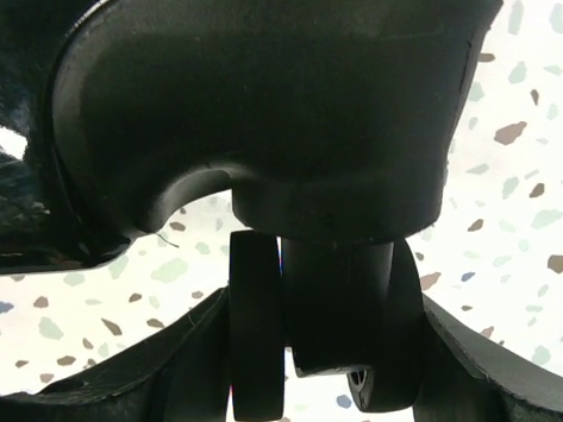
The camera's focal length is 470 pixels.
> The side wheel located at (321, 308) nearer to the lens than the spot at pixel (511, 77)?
Yes.
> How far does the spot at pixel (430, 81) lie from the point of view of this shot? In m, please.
The depth is 0.082 meters.
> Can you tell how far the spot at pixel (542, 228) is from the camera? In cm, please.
Around 32.8 centimeters.
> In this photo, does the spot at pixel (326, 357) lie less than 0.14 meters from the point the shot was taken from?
Yes.
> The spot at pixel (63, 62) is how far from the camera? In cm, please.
The depth is 8.3 centimeters.
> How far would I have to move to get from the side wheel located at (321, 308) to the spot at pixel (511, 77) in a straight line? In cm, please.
About 25.5 centimeters, straight-line.
